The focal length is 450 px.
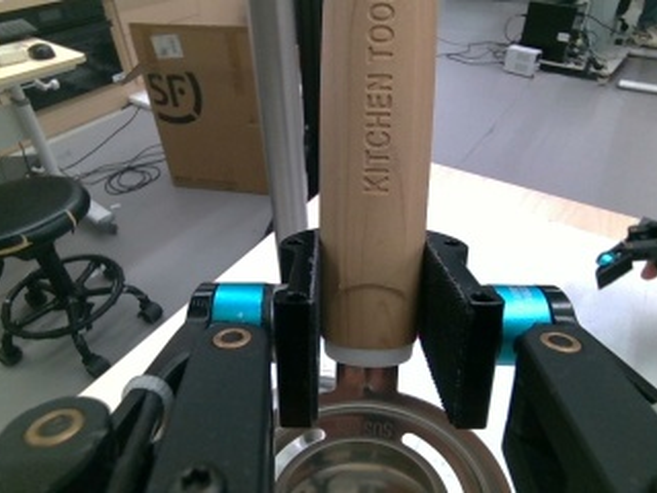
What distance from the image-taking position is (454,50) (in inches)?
132.03

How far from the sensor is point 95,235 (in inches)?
64.96

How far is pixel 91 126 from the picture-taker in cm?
239.0

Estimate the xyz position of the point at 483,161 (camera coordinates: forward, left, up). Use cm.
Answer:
(205.1, -71.3, 39.2)

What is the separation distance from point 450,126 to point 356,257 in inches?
96.05

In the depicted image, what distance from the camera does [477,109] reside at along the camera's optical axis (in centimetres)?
249.8

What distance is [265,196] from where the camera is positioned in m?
1.85

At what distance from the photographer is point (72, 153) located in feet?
7.08

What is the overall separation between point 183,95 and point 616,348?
157.3 cm

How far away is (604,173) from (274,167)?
85.19 inches

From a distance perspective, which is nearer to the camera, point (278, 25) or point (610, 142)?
point (278, 25)

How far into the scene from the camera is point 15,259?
5.166 feet

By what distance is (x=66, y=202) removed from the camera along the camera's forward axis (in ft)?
3.46

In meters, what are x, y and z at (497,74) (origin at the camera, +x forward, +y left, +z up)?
(2.939, -1.119, 1.134)

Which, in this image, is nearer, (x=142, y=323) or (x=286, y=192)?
(x=286, y=192)

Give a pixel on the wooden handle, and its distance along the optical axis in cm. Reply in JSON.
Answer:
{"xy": [374, 185], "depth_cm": 8.1}

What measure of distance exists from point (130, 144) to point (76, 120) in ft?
1.44
